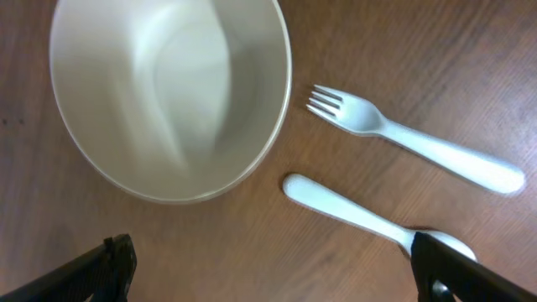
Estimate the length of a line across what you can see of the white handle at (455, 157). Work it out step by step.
Actual size ≈ 10.5 cm
Edges: (381, 127), (522, 185)
Size in pixels = √((522 − 381)² + (185 − 127)²) = 152 px
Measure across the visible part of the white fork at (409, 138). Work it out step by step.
Actual size ≈ 16.2 cm
Edges: (312, 96), (521, 188)
Size in pixels = √((521 − 312)² + (188 − 96)²) = 228 px
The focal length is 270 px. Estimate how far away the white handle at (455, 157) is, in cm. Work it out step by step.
Distance = focal length × actual size / size in pixels = 270 × 10.5 / 152 = 18.7 cm
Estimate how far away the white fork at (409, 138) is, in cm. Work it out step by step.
Distance = focal length × actual size / size in pixels = 270 × 16.2 / 228 = 19.2 cm
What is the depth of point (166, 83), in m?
0.24
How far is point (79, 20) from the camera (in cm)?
19.5
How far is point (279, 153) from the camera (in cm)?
23.0
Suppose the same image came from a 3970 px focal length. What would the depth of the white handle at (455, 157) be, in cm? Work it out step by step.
Distance = focal length × actual size / size in pixels = 3970 × 10.5 / 152 = 274.2 cm
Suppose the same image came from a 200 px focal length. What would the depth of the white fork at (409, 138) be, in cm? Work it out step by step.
Distance = focal length × actual size / size in pixels = 200 × 16.2 / 228 = 14.2 cm
